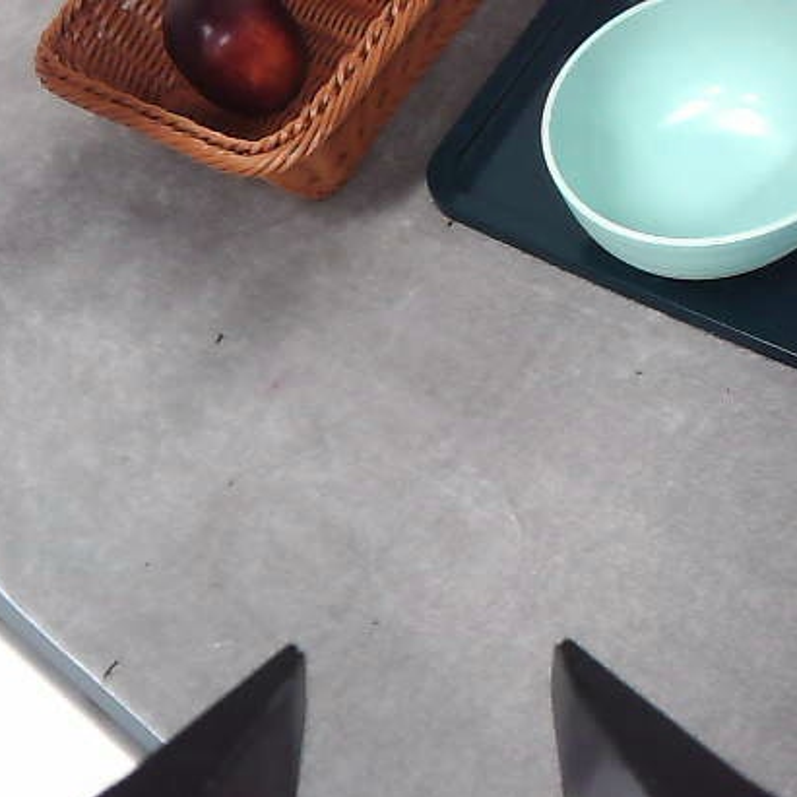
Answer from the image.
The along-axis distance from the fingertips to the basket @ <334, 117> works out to 11.5 inches.
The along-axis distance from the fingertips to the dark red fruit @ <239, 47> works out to 13.9 inches.
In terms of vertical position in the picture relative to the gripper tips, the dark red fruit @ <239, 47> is further up.
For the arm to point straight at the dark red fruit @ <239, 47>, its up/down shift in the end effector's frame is 4.1 inches up.
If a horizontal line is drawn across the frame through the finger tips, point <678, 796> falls below it.
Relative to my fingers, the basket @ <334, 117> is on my left.
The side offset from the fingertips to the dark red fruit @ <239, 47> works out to 3.4 inches left.
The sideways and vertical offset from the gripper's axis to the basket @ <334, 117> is 1.5 inches left and 2.9 inches up.
